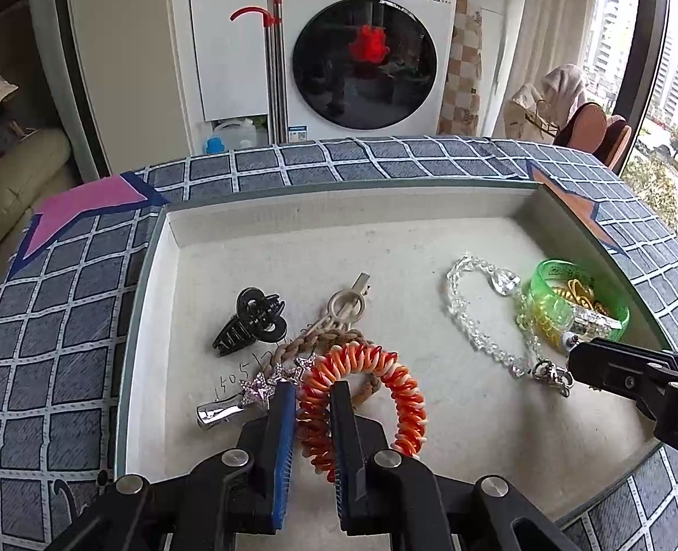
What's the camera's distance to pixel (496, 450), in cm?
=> 13.1 centimetres.
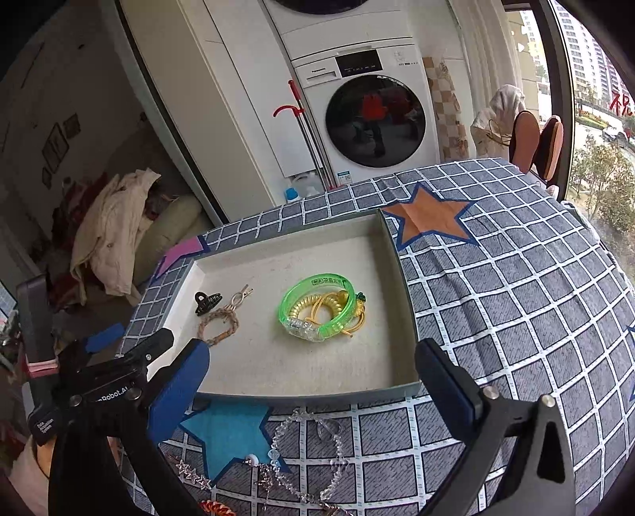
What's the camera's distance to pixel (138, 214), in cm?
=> 89.8 centimetres.
